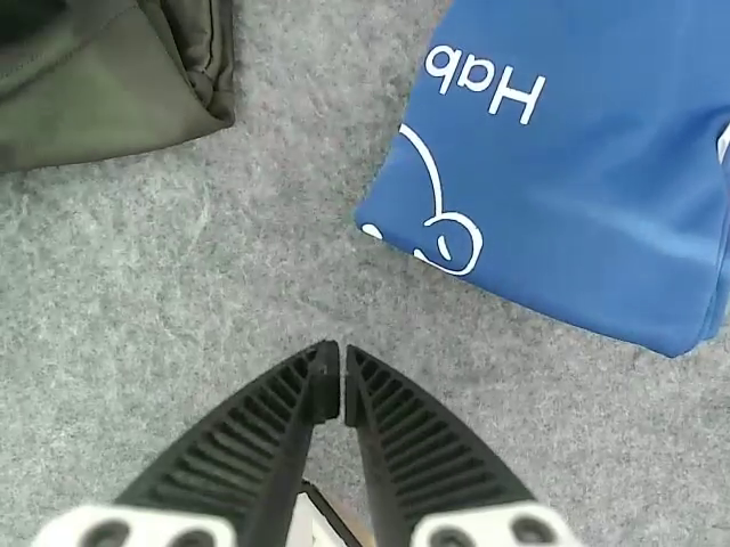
closest to lens, the blue shirt at (570, 161) or the surface at (277, 172): the blue shirt at (570, 161)
range offset the surface at (306, 221) behind the surface at (690, 178): 5.4 centimeters
measured depth of the surface at (227, 286): 25.4 centimeters
